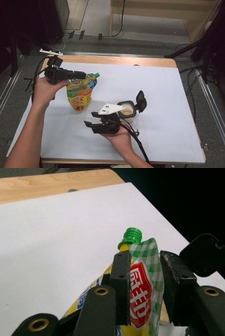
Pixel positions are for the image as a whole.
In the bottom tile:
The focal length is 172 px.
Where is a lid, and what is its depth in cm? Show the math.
Pixel: (206, 254)
Opposite edges: (191, 241), (219, 268)
Span in the image = √((219 - 191)² + (268 - 241)²) = 39 px
Physical span ≈ 7.3 cm
Depth = focal length · physical span / span in the image = 172 · 7.3 / 39 = 32.2 cm
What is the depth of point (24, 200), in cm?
32.6
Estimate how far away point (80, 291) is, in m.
0.288
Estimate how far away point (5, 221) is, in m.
0.284
